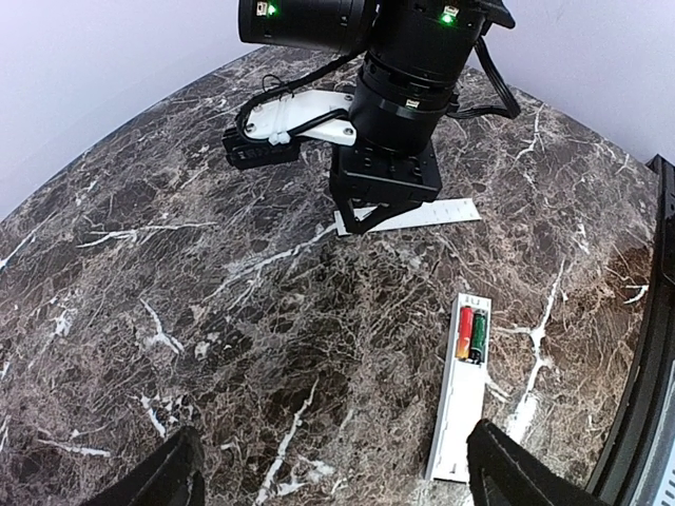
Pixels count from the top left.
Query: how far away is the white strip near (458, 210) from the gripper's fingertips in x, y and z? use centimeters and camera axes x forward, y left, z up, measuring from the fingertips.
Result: (26.6, -13.3, 10.0)
